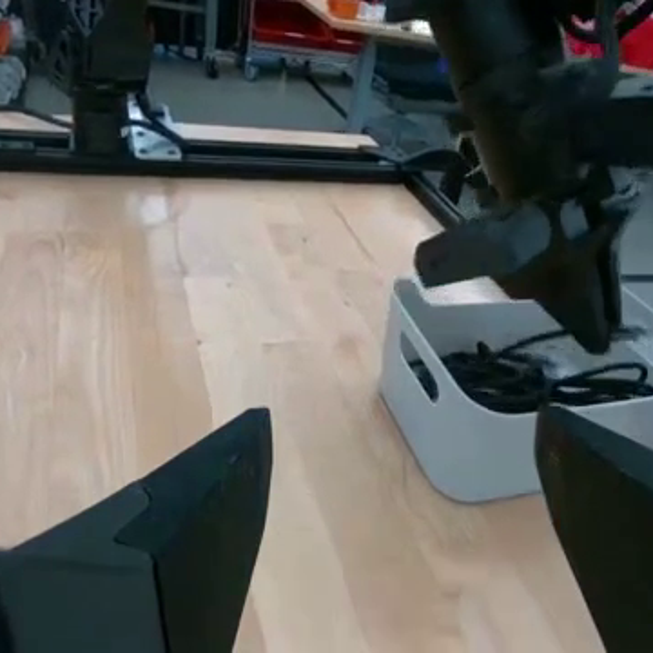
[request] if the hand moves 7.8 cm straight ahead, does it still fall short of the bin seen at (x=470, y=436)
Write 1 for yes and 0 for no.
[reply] 1
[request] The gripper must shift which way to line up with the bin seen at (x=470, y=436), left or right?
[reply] Right.
